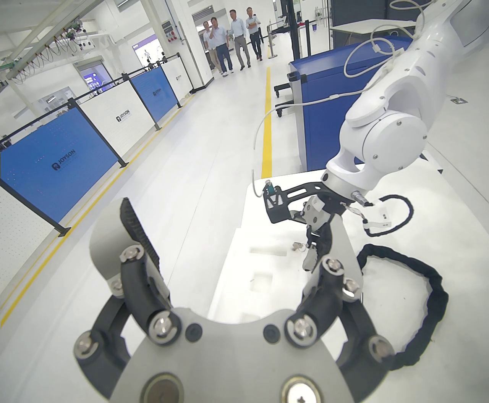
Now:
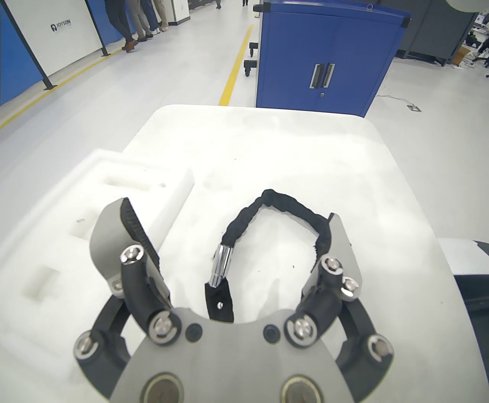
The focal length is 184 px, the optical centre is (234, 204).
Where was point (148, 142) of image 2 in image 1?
[255, 217]
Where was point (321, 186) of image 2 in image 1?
[404, 233]
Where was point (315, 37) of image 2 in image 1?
[349, 88]
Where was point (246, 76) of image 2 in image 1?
[279, 117]
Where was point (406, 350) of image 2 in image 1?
[488, 340]
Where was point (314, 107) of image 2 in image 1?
hidden
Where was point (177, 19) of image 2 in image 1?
[204, 83]
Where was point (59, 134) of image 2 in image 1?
[142, 203]
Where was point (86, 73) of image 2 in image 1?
[147, 148]
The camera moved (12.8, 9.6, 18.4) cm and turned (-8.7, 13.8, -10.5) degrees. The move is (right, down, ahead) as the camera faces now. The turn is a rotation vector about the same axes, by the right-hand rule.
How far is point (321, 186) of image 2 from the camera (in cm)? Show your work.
In image 1: (404, 233)
Lens distortion: too large to triangulate
Depth by eye ~ 33.5 cm
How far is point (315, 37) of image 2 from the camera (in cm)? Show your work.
In image 1: (349, 88)
Lens distortion: too large to triangulate
Depth by eye ~ 75.4 cm
